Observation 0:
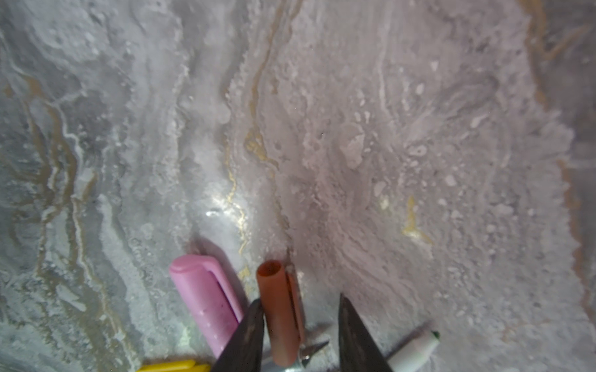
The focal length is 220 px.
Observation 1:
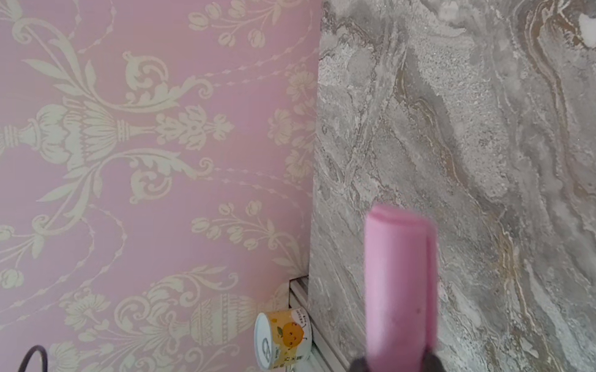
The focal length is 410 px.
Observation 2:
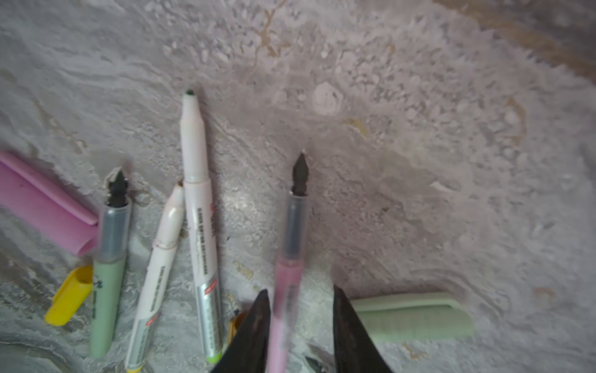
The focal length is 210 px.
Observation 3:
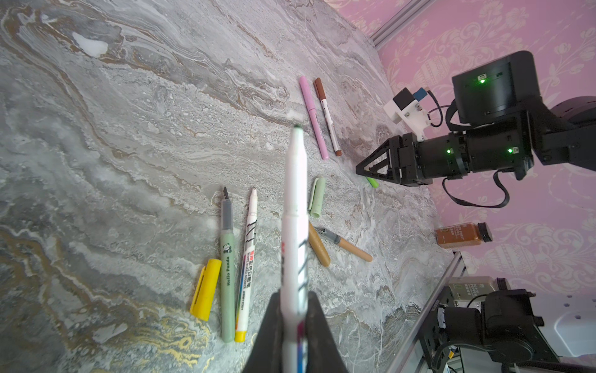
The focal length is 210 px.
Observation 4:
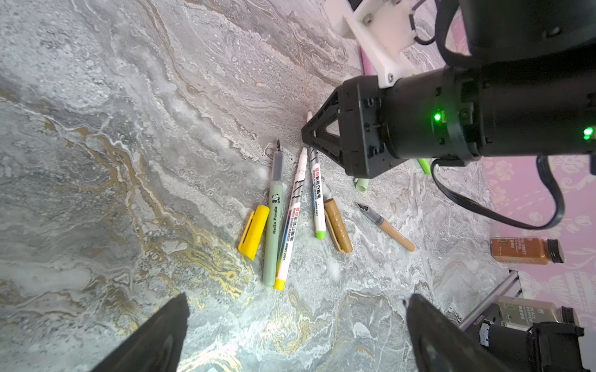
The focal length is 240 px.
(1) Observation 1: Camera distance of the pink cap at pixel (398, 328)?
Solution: roughly 8.3 centimetres
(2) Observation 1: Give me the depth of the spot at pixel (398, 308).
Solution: roughly 8.3 centimetres
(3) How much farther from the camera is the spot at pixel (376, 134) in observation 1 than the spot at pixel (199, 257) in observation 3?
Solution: 25.3 centimetres
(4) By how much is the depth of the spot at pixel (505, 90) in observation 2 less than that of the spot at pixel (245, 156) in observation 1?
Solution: 56.2 centimetres
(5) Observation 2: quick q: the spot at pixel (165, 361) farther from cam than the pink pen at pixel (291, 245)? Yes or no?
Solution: yes
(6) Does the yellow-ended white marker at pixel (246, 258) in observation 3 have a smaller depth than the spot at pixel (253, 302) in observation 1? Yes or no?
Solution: yes
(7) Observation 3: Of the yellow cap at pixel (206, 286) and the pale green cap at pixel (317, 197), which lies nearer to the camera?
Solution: the yellow cap
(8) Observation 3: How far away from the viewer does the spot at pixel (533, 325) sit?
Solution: roughly 30.1 centimetres
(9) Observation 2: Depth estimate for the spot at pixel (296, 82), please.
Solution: roughly 7.2 centimetres
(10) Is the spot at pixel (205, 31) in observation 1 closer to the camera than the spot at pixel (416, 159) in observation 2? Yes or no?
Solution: no
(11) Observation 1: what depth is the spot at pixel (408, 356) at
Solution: roughly 8.4 centimetres
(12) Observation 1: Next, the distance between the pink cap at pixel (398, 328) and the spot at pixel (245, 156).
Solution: roughly 55.7 centimetres
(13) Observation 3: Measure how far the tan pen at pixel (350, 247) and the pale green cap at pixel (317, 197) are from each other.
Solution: roughly 8.4 centimetres
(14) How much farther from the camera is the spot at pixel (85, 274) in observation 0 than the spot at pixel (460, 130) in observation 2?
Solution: 2.9 centimetres
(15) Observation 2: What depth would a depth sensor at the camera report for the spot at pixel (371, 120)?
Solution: roughly 7.4 centimetres
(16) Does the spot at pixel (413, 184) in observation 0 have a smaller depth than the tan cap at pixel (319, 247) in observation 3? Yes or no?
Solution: yes
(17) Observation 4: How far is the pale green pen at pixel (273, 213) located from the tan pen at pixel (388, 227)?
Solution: roughly 17.0 centimetres
